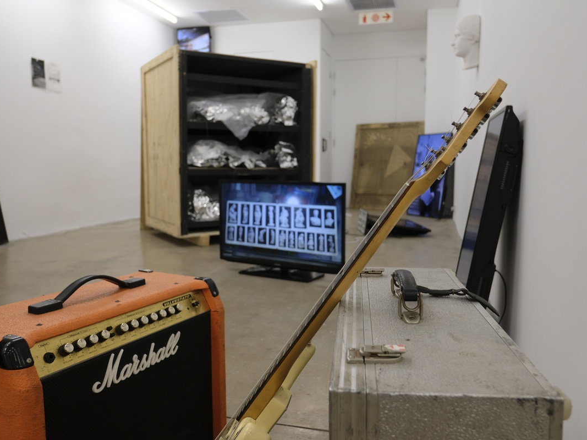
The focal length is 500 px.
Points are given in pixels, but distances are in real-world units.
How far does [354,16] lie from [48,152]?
15.1 ft

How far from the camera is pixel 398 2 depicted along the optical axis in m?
6.58

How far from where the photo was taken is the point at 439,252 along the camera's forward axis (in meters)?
3.84

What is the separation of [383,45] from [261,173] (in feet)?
15.5

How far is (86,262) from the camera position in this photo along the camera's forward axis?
3.54m

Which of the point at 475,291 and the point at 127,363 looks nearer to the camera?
the point at 127,363

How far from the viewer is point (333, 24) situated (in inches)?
302

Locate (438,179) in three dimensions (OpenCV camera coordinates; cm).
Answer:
(29, -8, 102)

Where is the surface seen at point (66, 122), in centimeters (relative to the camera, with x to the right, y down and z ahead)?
(-242, -104, 533)

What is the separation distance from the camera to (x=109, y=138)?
6039 mm

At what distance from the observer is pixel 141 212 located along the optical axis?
496cm

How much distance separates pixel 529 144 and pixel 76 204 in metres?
5.03

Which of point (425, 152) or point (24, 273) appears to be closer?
point (24, 273)

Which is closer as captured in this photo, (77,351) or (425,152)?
(77,351)

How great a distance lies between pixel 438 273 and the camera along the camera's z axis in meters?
1.41

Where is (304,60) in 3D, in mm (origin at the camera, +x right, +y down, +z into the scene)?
(163, -2375, 7464)

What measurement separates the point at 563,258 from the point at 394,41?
7.53 m

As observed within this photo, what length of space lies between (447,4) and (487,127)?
540cm

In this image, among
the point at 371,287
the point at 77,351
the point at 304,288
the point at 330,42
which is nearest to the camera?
the point at 77,351

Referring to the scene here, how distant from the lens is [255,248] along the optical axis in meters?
3.12

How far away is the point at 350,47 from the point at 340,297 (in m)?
7.78

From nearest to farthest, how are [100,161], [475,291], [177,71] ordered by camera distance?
[475,291], [177,71], [100,161]

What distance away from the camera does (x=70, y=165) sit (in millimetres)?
5392
